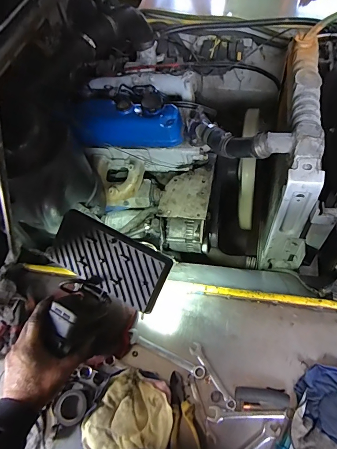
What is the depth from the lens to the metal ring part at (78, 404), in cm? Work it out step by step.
Opposite edges: (70, 389), (70, 426)
Real size across the view ≈ 6.6 cm
Size in the image = 426 - 389 = 37 px
Focal length ≈ 330 px
Distance from the camera = focal length · real size / size in the image = 330 · 6.6 / 37 = 58.9 cm
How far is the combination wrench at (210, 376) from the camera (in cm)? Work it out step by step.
Opposite edges: (191, 345), (232, 411)
Real size across the view ≈ 14.0 cm
Size in the image = √((232 - 191)² + (411 - 345)²) = 78 px
Distance from the camera = focal length · real size / size in the image = 330 · 14.0 / 78 = 59.2 cm
